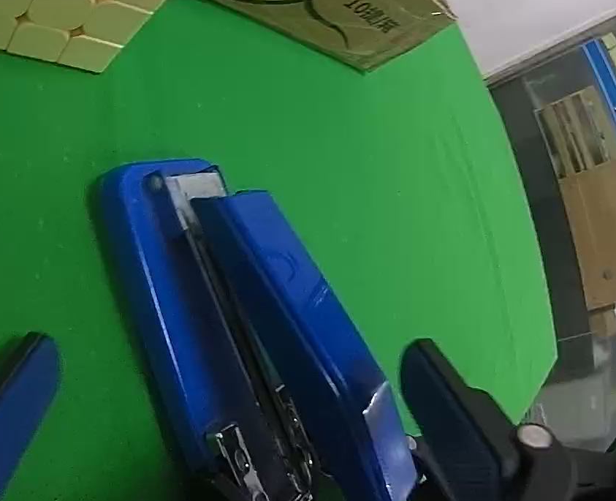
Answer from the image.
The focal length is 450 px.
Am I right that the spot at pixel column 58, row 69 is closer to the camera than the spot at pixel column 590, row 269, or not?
yes
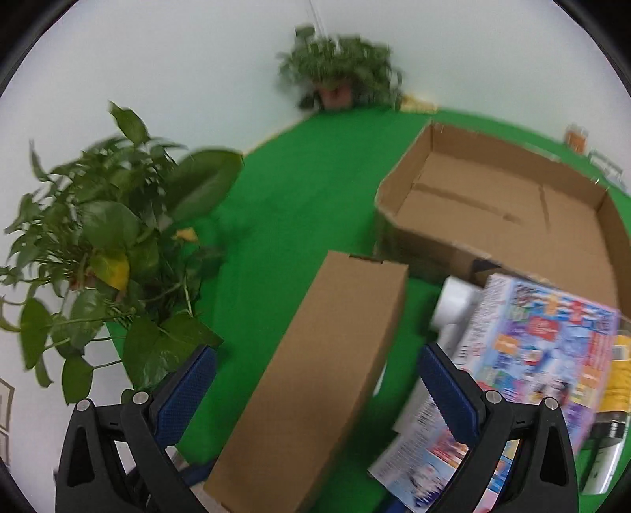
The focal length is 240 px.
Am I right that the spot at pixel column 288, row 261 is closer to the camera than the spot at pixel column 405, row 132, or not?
yes
